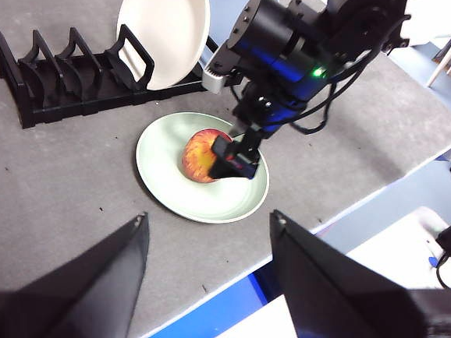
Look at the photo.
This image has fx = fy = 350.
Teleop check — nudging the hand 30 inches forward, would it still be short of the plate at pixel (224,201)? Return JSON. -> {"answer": false}
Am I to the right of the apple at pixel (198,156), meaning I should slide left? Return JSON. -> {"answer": true}
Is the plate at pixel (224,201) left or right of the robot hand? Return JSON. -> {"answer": "right"}
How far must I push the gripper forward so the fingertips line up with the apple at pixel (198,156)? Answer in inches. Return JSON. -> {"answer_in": 13.1}
